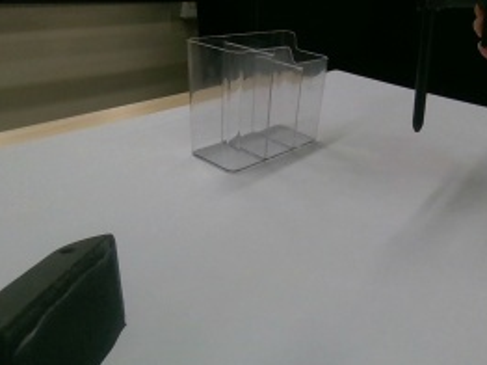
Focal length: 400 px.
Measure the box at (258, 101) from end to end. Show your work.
True span ~ 12.3 cm
Endpoints: (256, 33), (260, 161)
Span in pixels = sqrt((260 - 256)**2 + (161 - 33)**2) = 128 px
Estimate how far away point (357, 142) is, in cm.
43.6
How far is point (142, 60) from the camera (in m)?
1.644
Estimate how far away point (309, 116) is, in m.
0.399
